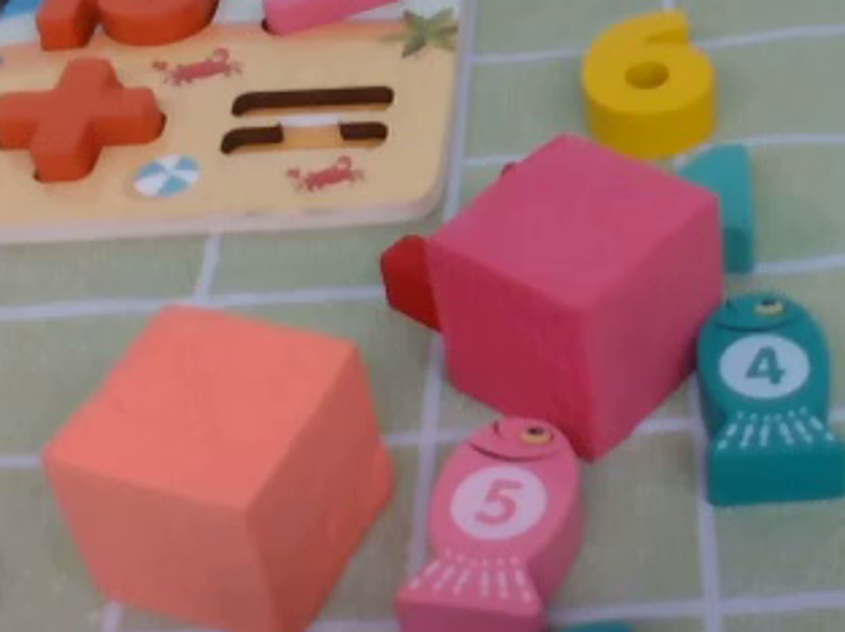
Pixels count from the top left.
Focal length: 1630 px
How wide is the orange cube at (222, 471) where the fingers would close on it, in inches?

2.1 in

how far away is the magenta cube at (576, 284) from the camera in this shot
Measure in inches.

10.5 in

